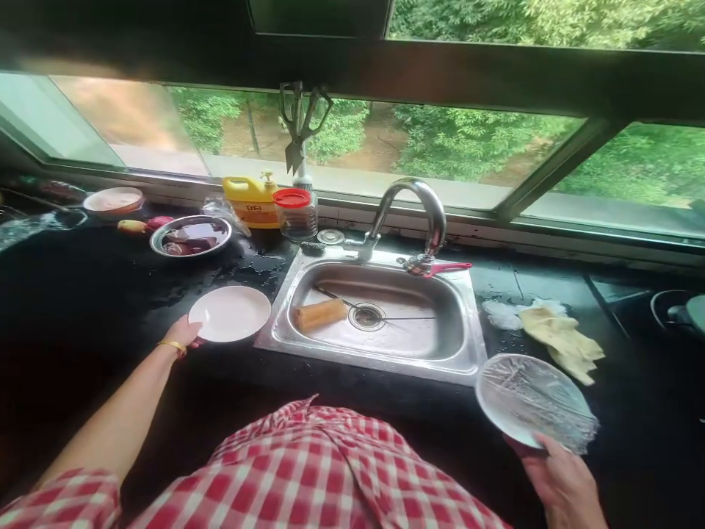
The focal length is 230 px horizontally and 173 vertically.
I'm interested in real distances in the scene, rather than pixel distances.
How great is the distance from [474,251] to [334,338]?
557 mm

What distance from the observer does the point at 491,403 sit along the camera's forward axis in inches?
15.73

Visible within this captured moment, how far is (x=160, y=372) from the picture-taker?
33.1 cm

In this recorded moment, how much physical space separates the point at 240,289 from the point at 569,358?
0.74 meters

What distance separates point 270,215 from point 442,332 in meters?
0.66

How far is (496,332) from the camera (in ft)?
1.99

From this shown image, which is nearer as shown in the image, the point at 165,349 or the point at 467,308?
the point at 165,349

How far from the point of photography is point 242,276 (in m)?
0.61

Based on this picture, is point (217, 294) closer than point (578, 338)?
Yes

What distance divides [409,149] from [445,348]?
457.4cm

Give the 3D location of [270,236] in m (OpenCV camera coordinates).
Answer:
(-0.272, -0.121, 0.736)

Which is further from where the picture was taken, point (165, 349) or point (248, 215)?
point (248, 215)

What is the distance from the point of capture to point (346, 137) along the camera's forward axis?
159.69 inches

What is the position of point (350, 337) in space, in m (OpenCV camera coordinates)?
(-0.009, 0.272, 0.658)

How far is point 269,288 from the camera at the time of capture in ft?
1.95

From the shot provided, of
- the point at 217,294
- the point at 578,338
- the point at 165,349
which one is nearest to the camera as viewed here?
the point at 165,349

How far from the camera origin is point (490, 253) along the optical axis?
0.78m

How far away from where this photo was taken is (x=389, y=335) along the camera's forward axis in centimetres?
68.3

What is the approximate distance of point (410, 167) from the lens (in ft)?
14.27

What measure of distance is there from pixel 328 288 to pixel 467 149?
4.21 m

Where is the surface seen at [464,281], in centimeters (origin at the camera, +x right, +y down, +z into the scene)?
(30.2, 6.0, 67.8)

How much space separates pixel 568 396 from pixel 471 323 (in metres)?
0.22

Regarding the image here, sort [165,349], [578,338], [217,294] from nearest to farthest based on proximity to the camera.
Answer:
[165,349] < [217,294] < [578,338]
